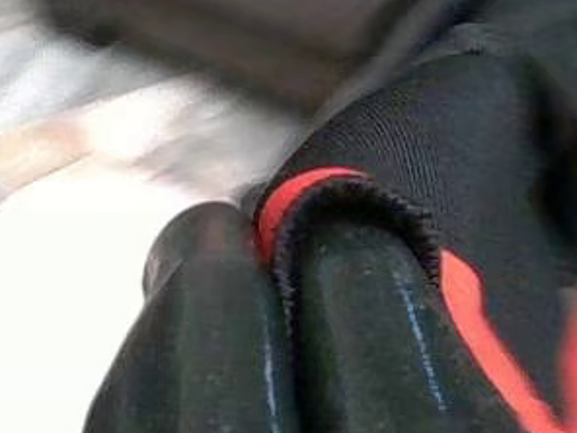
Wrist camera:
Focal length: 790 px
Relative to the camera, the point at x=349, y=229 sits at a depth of 76 millimeters.
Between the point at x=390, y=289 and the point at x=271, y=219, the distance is 15 millimeters.
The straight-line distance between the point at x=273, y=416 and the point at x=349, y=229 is 23 millimeters.
